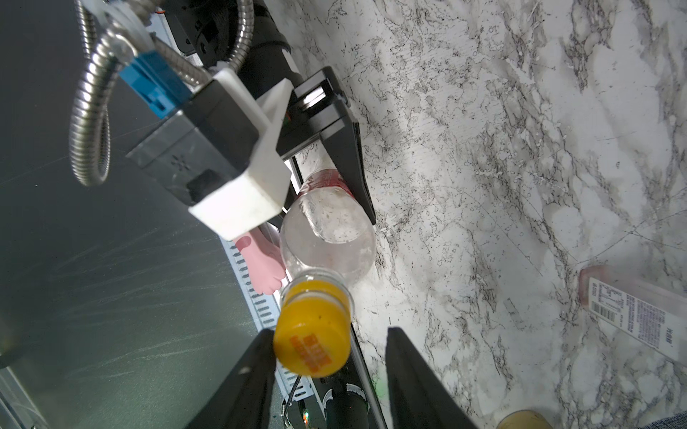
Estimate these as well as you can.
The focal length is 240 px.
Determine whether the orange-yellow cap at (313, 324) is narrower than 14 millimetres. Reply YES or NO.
NO.
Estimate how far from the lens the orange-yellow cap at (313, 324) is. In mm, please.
Relative to the camera, the orange-yellow cap at (313, 324) sits at a depth of 79 millimetres.
